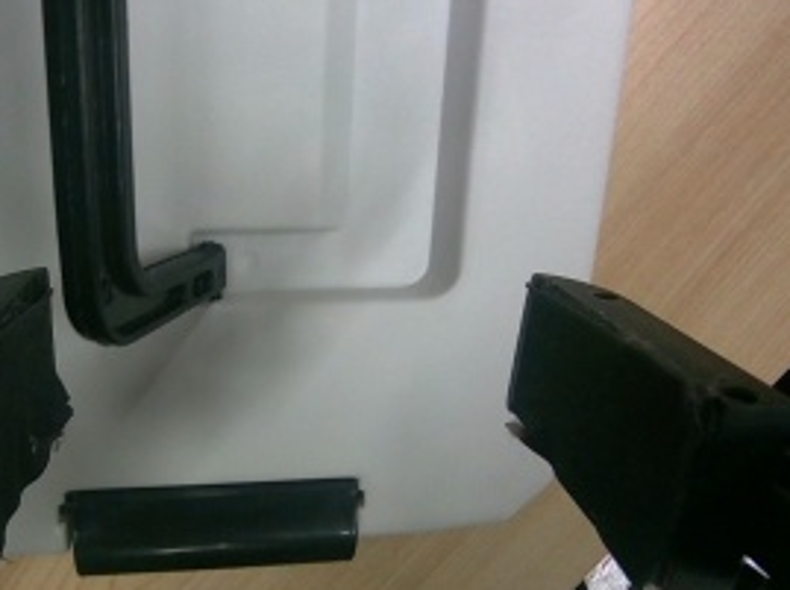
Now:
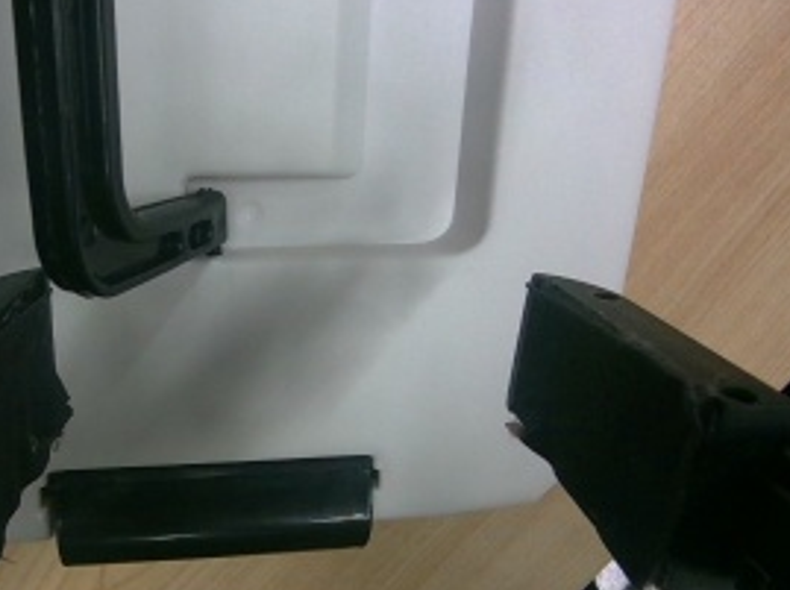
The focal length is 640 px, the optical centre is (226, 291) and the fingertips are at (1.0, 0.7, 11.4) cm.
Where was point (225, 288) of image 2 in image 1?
[225, 327]
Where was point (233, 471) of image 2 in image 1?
[232, 491]
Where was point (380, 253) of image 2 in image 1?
[364, 297]
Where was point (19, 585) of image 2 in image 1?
out of view
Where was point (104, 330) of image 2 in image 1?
[118, 369]
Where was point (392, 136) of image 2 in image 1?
[372, 189]
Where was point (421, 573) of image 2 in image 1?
[408, 586]
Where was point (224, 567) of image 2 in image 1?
[225, 579]
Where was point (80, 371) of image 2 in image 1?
[96, 401]
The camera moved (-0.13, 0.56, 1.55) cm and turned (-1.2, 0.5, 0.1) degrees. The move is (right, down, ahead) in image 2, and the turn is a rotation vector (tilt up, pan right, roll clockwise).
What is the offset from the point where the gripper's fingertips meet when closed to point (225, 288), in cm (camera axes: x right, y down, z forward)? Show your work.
Same point in image 1: (225, 327)
Lens distortion: small
Without the rotation = (225, 327) rotated by (1.2, -0.5, -0.1) degrees = (219, 314)
Disparity in y = 314 - 288 = 26 px
Pixels from centre = 314 - 291 = 23 px
Depth = (focal length * move down - pixels from centre * move ahead) / disparity = (640 * 0.56 - 23 * 1.55) / 26 = (358.4 - 35.65) / 26 = 322.75 / 26 = 12.4 cm
Right of the camera = (x - centre x) * depth / focal length = (225 - 226) * 12.4 / 640 = 0.0 cm
Down from the camera = (y - centre y) * depth / focal length = (288 - 291) * 12.4 / 640 = -0.1 cm
From the fingertips = (right, down, depth) - fingertips = (0.0, -0.1, 12.4) - (1.0, 0.7, 11.4) = (-1.0, -0.8, 1.0) cm
If I closed now, would that point be between the fingertips? maybe
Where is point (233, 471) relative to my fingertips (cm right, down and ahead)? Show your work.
Same point in image 1: (232, 491)
Lens distortion: small
Without the rotation = (232, 491) rotated by (1.2, -0.5, -0.1) degrees = (227, 476)
Disparity in x = 227 - 233 = -6 px, too small to triangulate
Depth ≈ 13.6 cm
Right of the camera = (x - centre x) * depth / focal length = (233 - 226) * 13.6 / 640 = 0.1 cm
Down from the camera = (y - centre y) * depth / focal length = (471 - 291) * 13.6 / 640 = 3.8 cm
From the fingertips = (right, down, depth) - fingertips = (0.1, 3.8, 13.6) - (1.0, 0.7, 11.4) = (-0.9, 3.1, 2.2) cm
If I closed now, would that point be between the fingertips? no
